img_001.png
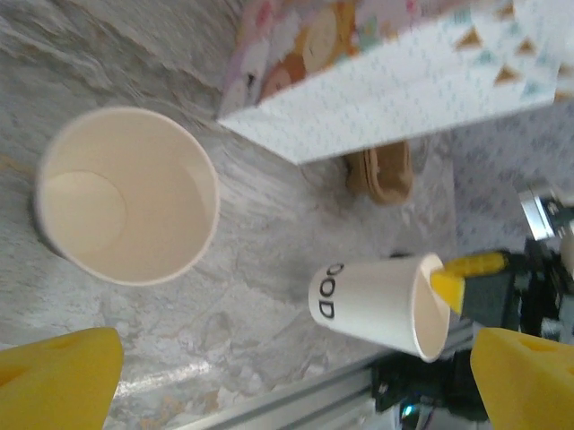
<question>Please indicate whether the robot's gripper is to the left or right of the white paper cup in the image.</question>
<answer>left</answer>
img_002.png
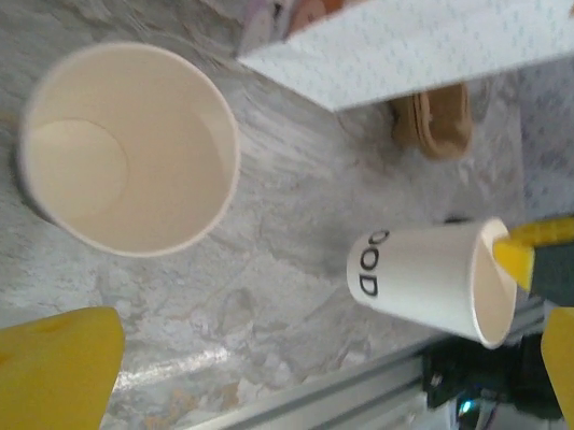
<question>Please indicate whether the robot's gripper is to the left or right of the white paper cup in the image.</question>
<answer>left</answer>
